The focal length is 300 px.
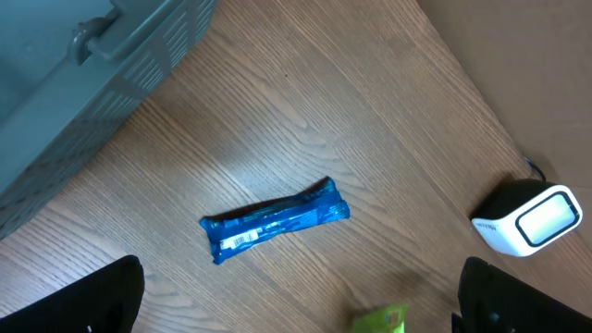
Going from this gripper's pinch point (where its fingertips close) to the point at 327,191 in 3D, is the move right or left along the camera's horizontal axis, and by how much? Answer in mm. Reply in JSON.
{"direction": "right", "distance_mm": 43}

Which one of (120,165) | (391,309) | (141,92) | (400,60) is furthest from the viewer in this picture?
(391,309)

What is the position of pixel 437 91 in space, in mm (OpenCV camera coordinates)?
(223, -121, 476)

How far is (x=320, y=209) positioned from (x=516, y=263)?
1.422 ft

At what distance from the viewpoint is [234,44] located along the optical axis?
1.263 feet

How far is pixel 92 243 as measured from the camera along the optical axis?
0.363 metres

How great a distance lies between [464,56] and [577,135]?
197mm

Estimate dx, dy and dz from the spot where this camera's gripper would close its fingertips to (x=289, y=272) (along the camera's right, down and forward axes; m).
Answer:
(-0.012, 0.119, 0.340)

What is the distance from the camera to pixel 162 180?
37.7 centimetres

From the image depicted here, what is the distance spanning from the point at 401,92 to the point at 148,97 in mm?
355

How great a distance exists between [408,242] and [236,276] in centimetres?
27.7

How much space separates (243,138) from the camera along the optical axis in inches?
15.72

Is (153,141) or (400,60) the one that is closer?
(153,141)

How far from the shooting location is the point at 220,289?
41.1cm

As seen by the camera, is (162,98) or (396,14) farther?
(396,14)

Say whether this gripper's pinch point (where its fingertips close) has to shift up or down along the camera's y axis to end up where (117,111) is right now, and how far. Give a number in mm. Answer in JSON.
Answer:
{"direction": "up", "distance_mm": 83}

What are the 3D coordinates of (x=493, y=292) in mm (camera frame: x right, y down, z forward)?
(49, 32, 75)

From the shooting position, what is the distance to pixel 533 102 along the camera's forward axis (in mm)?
445

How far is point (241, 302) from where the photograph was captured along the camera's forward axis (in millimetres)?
421

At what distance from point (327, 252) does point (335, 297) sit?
0.243 feet

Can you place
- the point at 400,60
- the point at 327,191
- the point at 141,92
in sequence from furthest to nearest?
1. the point at 400,60
2. the point at 327,191
3. the point at 141,92

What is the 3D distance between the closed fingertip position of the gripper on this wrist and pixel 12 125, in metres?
0.163

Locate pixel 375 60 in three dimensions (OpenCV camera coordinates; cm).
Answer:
(11.4, -15.7, 44.1)

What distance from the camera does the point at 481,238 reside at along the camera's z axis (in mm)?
530

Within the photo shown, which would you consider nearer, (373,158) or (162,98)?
(162,98)

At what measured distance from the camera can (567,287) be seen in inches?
23.88

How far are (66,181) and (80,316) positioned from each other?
0.332 m
